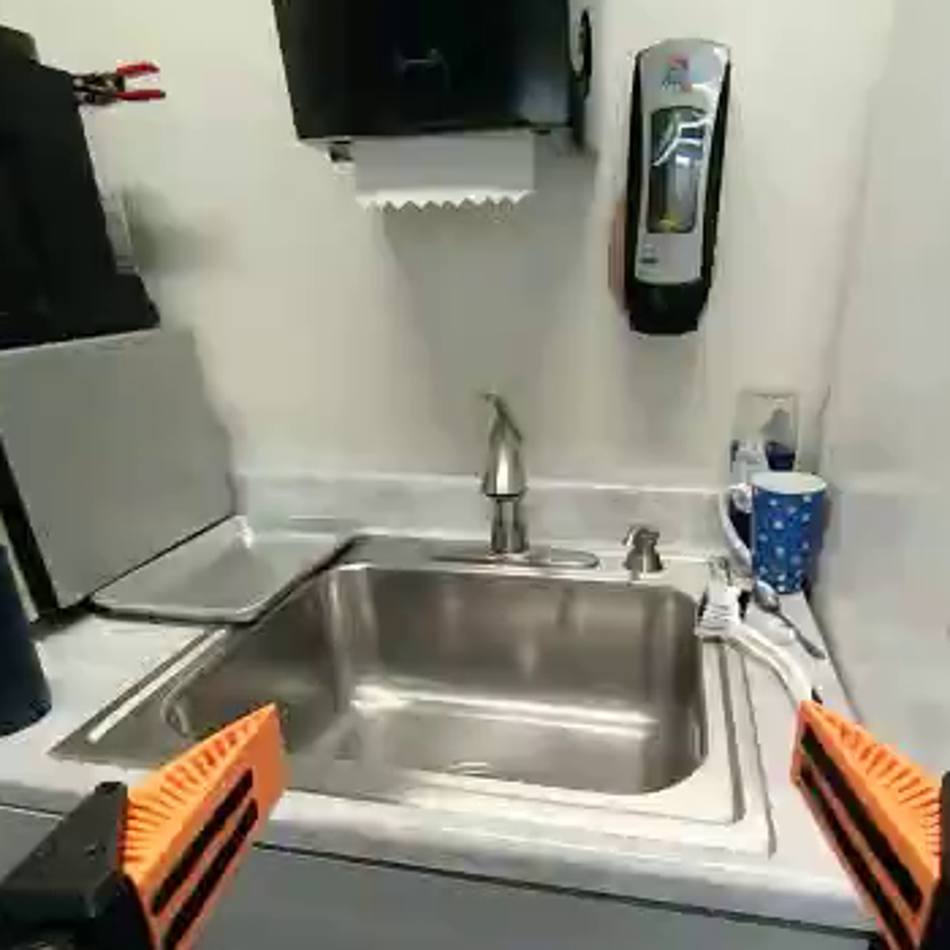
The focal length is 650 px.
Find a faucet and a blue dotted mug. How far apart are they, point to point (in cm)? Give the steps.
Faucet: at (503, 465), depth ~ 91.0 cm
Blue dotted mug: at (788, 495), depth ~ 76.4 cm
Gap across the image ~ 34.7 cm
Depth gap = 91.0 - 76.4 = 14.6 cm
Total distance = sqrt(gap across the image**2 + depth gap**2) = sqrt(34.7**2 + 14.6**2) = 37.6 cm
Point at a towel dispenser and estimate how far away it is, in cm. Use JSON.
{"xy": [419, 6], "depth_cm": 59.8}
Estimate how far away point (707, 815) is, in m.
0.499
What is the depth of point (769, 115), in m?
0.739
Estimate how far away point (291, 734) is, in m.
0.867
